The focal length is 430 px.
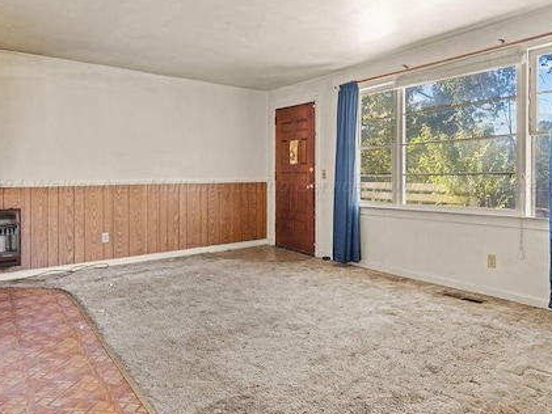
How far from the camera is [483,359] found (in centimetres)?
256

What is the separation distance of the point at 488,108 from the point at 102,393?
372cm

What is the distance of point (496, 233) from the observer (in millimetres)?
3785

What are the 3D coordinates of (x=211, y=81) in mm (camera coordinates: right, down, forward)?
(-892, -1767, 6034)

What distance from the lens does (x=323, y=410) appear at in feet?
6.79

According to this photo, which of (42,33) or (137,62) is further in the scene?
(137,62)

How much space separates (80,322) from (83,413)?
1.39 meters

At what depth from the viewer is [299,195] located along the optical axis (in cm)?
613

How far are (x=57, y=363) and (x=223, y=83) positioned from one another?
4.39 metres

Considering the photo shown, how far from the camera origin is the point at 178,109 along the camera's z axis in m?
5.85

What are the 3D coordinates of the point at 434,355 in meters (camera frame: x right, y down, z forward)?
(0.97, 0.91, 2.63)

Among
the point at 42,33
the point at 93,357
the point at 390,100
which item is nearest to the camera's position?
the point at 93,357

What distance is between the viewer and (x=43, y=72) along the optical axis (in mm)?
4874

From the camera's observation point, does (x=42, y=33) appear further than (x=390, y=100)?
No

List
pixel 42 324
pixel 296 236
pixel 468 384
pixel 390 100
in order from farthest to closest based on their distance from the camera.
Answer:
pixel 296 236
pixel 390 100
pixel 42 324
pixel 468 384

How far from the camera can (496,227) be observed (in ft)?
12.4

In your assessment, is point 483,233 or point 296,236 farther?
point 296,236

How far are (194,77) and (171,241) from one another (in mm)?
2227

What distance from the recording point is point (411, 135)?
15.0 feet

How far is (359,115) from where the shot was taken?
510 cm

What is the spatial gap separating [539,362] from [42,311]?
365cm

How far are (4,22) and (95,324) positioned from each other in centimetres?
271

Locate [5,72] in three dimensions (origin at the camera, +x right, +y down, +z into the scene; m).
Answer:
(-2.86, -1.44, 4.67)
